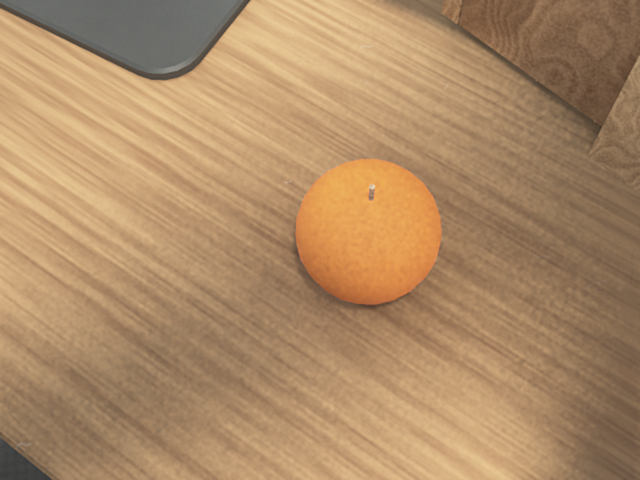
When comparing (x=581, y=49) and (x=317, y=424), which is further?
(x=581, y=49)

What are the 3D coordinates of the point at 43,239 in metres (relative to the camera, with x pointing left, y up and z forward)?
(0.142, 0.000, 0.424)

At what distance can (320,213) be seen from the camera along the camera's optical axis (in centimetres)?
36.5

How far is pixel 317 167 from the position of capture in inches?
17.39

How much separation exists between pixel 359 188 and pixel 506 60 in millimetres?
163

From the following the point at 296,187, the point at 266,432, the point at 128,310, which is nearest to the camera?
the point at 266,432

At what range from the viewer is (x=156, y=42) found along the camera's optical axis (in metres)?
0.468

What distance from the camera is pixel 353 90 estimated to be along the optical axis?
1.523ft

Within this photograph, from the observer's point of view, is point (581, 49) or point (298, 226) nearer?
point (298, 226)

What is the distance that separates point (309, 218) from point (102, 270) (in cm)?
11.8

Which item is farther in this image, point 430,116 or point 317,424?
point 430,116

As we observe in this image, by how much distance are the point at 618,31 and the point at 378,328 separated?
18.1 cm

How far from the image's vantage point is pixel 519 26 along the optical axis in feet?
1.434

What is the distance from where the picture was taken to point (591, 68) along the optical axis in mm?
418

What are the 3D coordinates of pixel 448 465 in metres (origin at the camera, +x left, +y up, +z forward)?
(-0.058, -0.101, 0.371)

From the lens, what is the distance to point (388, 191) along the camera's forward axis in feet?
1.190

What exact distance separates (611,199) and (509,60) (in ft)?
0.318

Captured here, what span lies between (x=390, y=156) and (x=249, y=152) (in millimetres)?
76

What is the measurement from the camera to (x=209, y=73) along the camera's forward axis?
0.471 meters

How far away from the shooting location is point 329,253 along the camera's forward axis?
0.362 meters

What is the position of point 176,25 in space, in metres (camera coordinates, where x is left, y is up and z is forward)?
(0.083, 0.123, 0.474)

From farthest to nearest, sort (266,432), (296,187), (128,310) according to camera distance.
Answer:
(296,187), (128,310), (266,432)

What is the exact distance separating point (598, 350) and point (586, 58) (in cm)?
14.6
